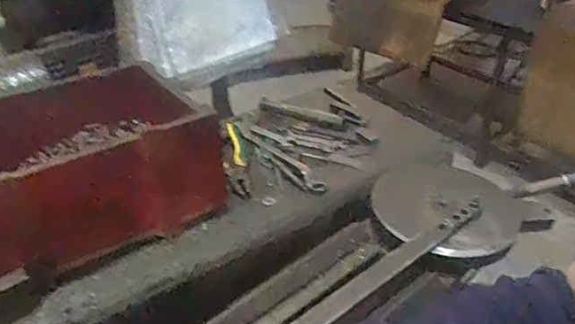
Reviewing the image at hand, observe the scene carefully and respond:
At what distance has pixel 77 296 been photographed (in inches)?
24.61

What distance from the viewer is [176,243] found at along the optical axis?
68.3 cm

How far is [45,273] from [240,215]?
10.25 inches

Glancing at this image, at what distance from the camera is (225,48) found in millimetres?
967

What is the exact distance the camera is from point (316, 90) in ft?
3.422

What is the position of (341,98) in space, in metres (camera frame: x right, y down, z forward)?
(0.110, -0.128, 1.027)

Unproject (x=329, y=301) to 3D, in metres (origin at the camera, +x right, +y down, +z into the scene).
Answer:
(0.045, 0.151, 0.549)

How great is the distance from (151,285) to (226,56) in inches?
19.28

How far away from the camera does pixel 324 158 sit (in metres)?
0.850

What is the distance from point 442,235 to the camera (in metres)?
0.630

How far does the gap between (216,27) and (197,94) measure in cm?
13.8

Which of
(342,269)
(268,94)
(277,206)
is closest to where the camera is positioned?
(342,269)

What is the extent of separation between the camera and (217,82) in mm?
1000

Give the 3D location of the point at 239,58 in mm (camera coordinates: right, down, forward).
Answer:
(-93, -202, 993)

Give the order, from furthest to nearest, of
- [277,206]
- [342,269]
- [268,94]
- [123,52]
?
[268,94] > [123,52] > [277,206] > [342,269]

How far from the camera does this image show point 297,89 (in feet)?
3.490

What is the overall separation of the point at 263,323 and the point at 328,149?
379 mm

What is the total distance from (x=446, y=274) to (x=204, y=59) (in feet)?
1.960

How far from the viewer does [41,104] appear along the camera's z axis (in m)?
0.780

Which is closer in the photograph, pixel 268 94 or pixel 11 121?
pixel 11 121

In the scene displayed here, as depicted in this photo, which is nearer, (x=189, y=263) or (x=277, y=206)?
(x=189, y=263)

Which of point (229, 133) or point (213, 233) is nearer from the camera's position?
point (213, 233)

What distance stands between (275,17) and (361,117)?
10.69 inches
